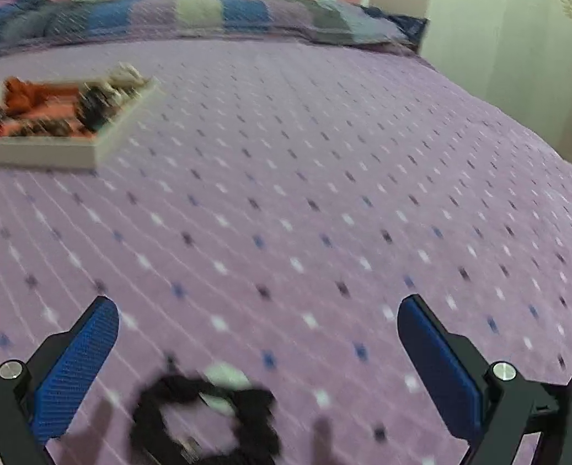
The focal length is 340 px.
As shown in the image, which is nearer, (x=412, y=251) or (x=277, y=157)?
(x=412, y=251)

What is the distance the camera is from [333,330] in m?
0.197

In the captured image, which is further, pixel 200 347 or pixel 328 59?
pixel 328 59

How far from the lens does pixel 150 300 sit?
0.195 meters

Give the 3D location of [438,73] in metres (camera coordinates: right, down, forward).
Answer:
(0.559, -0.549, 1.038)

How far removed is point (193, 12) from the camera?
0.956m

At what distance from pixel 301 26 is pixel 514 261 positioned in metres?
1.108

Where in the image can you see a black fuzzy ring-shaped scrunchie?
(208, 432)

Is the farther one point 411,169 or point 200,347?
point 411,169

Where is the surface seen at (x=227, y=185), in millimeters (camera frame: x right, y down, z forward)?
(-54, -43, 310)

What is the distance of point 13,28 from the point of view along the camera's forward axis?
79.4 centimetres

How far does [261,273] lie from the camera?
229mm

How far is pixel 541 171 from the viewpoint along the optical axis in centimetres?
46.7

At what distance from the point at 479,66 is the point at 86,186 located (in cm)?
161.6

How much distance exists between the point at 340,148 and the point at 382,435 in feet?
1.088

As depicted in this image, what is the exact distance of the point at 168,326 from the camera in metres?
0.183

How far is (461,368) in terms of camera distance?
7.5cm

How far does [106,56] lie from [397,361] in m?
0.934
